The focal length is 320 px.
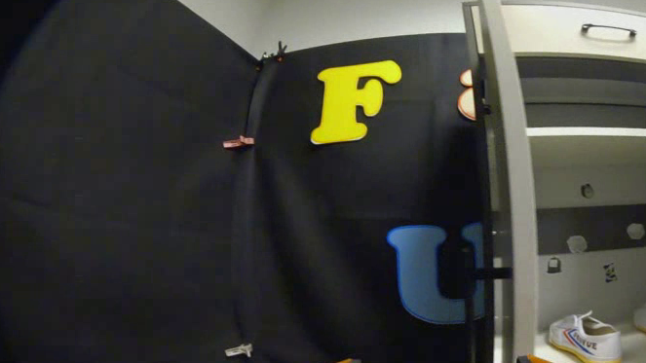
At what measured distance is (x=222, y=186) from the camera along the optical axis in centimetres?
94.6

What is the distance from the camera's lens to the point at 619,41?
0.322 metres

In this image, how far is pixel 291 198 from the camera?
945mm

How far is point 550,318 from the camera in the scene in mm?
501

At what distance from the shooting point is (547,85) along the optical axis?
0.519 meters

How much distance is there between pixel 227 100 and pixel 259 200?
0.397m

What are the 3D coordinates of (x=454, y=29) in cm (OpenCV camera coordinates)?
(40.5, -63.4, 92.2)

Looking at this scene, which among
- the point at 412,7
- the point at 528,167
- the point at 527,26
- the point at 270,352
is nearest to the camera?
the point at 528,167

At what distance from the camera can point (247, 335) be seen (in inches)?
33.99

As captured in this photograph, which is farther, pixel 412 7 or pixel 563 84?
pixel 412 7

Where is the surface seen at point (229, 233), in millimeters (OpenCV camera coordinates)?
(-299, 167, 932)

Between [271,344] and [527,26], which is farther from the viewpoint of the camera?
[271,344]

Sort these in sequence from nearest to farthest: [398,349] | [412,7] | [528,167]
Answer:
[528,167] → [398,349] → [412,7]

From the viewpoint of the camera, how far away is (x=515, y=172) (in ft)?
0.535

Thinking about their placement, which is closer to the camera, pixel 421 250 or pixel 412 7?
pixel 421 250

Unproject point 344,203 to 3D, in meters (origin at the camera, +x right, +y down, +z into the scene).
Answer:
(0.060, 0.071, 0.877)

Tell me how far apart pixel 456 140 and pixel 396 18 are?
660mm

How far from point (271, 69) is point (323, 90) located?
27.6cm

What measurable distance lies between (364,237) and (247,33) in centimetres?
116.5

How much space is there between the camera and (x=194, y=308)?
0.736 m

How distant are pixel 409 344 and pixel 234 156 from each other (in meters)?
0.842

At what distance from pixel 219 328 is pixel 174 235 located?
0.318 m

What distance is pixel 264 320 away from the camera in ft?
2.926
